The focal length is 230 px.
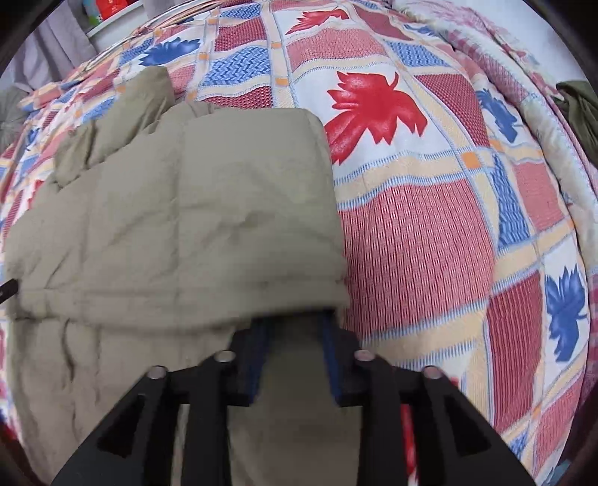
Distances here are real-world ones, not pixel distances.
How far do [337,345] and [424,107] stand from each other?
24.3 cm

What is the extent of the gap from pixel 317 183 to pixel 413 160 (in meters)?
0.092

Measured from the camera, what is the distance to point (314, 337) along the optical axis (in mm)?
114

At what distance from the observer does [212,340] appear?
0.116 meters

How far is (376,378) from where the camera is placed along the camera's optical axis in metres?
0.063

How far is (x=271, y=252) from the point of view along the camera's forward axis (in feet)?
0.399

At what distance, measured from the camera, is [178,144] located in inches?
6.45

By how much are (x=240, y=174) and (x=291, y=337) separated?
4.15 inches

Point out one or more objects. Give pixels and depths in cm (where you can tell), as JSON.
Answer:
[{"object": "pale quilt", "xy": [504, 75]}, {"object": "bed", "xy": [411, 243], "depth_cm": 14.3}, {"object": "dark green cloth", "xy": [579, 104]}, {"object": "jacket", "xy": [179, 209], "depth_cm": 14.1}]

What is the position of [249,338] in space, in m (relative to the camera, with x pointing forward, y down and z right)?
(0.091, 0.034, -0.018)

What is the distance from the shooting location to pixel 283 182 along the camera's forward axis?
13.9cm

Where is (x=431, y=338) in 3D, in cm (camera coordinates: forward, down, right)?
(12.2, 5.3, 9.0)

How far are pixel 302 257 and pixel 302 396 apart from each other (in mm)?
76

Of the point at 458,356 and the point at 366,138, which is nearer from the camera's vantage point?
the point at 458,356

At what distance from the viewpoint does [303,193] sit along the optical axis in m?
0.137

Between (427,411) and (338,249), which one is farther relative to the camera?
(338,249)

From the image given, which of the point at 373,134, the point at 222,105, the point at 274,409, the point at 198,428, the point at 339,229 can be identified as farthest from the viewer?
the point at 222,105

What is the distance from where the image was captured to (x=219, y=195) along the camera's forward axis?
13.6 cm
